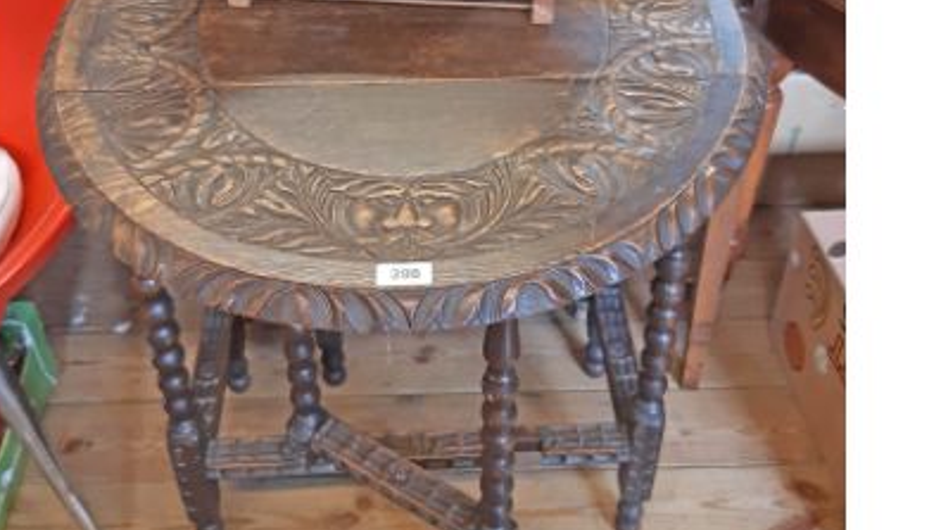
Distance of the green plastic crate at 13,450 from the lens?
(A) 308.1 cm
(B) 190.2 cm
(B) 190.2 cm

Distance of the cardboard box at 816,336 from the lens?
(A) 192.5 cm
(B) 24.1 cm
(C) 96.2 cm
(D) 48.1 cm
(A) 192.5 cm

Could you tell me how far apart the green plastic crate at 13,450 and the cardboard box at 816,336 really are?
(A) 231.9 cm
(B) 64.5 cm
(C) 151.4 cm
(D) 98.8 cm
(D) 98.8 cm

